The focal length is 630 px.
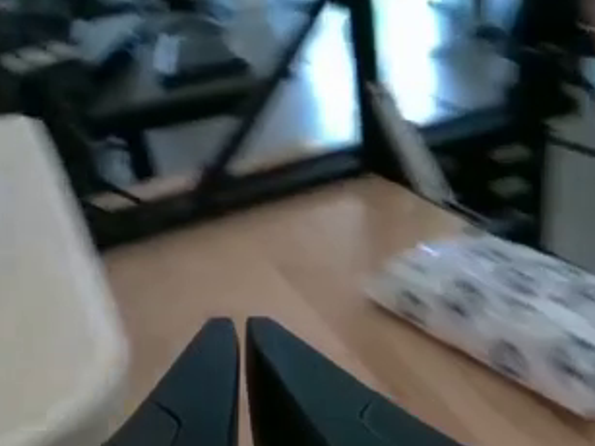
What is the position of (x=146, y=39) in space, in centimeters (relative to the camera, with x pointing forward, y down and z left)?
(125.4, -37.6, 31.0)

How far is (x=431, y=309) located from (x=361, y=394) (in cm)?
39.1

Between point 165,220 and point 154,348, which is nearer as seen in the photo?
point 154,348

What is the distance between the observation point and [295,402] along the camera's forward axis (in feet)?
0.248

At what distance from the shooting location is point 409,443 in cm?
6.7

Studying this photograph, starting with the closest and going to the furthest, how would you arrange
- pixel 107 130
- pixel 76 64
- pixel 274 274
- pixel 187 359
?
pixel 187 359
pixel 76 64
pixel 274 274
pixel 107 130

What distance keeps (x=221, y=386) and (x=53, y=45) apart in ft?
1.486

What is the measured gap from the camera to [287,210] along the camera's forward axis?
708 mm

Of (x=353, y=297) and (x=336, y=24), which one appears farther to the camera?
(x=336, y=24)

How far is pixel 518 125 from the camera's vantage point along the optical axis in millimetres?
812

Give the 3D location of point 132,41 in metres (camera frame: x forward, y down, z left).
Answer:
(1.229, -0.366, 0.332)

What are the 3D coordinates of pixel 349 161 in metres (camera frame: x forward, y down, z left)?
(0.770, -0.072, -0.058)

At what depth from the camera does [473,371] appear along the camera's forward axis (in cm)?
44.5

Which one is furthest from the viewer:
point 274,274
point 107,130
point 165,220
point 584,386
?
point 107,130

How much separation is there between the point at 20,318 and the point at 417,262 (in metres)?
0.280

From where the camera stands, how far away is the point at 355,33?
2.290 ft

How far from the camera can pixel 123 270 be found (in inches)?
24.58

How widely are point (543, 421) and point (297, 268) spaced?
248 millimetres

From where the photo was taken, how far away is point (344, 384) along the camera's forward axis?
0.081m

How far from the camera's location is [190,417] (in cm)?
6.8

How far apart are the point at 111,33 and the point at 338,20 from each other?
2.385 ft

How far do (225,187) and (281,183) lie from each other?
0.066m

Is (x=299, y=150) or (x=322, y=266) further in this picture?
(x=299, y=150)
